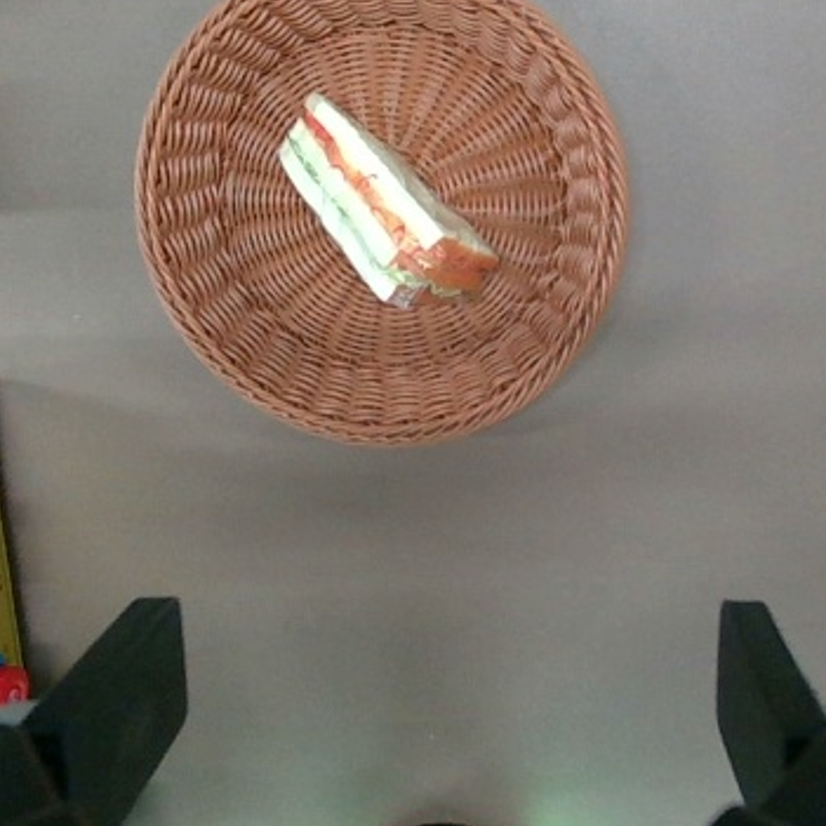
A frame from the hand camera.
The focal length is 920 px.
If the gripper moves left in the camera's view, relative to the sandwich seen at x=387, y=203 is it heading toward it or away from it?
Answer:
toward it
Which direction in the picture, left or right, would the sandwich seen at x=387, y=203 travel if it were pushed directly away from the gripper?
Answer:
left
